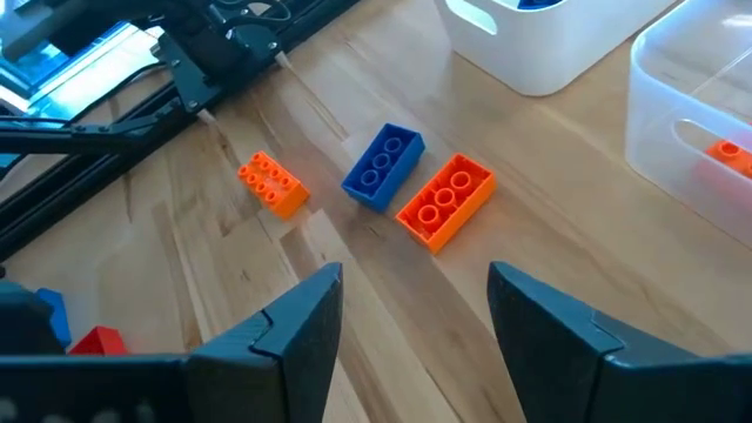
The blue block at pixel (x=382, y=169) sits 7 inches from the gripper's fingertips.
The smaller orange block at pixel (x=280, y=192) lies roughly 9 inches from the fingertips.
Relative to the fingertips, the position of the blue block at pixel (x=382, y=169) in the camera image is higher.
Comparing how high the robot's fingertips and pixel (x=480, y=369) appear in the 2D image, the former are higher.
